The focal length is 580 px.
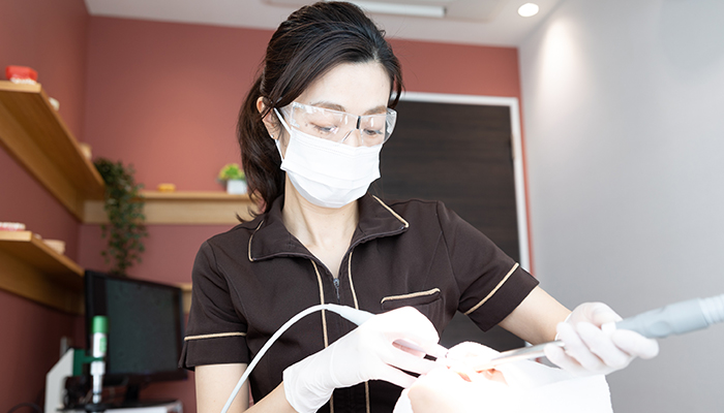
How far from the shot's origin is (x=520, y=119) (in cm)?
396

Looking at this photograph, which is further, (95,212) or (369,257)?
(95,212)

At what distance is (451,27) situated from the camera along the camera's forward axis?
3.74 metres

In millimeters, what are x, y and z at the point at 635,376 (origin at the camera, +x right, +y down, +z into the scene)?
(1286, 800, 2715)

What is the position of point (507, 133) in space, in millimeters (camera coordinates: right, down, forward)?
(989, -496, 3932)

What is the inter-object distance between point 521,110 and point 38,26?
9.52 feet

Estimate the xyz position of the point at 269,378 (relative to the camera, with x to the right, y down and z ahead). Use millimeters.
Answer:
(-184, 342, 1148)

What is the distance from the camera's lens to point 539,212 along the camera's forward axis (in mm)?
3705

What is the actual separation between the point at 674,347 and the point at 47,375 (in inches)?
104

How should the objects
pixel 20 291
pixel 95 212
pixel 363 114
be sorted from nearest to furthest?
pixel 363 114 → pixel 20 291 → pixel 95 212

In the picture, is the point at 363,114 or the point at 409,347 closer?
the point at 409,347

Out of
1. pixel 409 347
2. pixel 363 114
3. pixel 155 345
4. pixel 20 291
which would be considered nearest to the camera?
pixel 409 347

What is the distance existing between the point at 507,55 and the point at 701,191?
6.60 feet

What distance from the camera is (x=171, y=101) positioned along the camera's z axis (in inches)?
140

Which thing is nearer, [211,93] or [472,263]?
[472,263]

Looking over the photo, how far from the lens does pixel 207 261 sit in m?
1.19

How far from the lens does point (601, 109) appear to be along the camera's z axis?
9.88 feet

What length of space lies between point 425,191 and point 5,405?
8.26ft

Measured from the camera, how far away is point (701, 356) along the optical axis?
228 cm

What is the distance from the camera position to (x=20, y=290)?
7.23 feet

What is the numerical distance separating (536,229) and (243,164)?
2.71 m

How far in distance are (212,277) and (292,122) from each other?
1.20 feet

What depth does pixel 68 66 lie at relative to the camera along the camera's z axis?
10.0 feet
